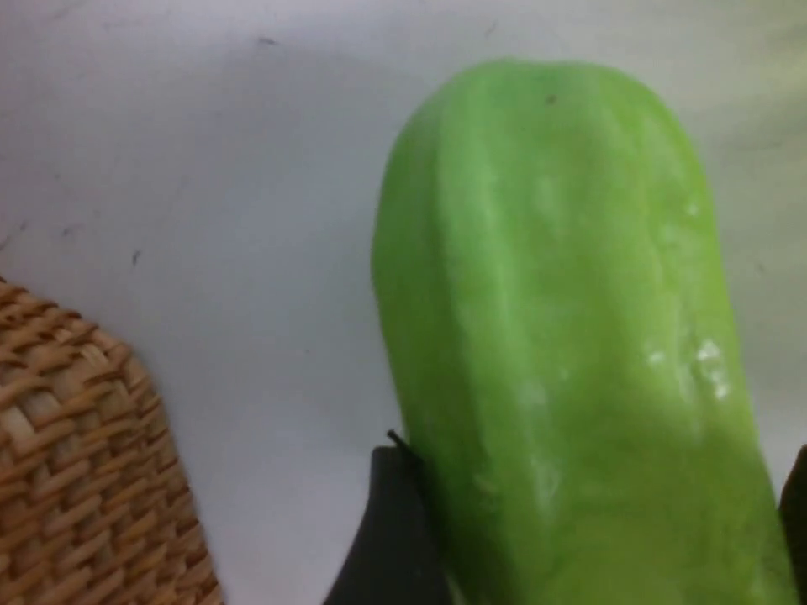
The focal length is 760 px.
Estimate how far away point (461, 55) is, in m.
0.147
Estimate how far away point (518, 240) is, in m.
0.103
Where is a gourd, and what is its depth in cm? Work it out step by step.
Pixel: (558, 328)
Opposite edges: (395, 386), (732, 314)
Size in the image = sqrt((732 - 395)^2 + (386 - 314)^2) = 345 px
True size ≈ 4.8 cm
Depth = focal length * true size / size in the image = 760 * 4.8 / 345 = 10.6 cm
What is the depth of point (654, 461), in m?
0.095
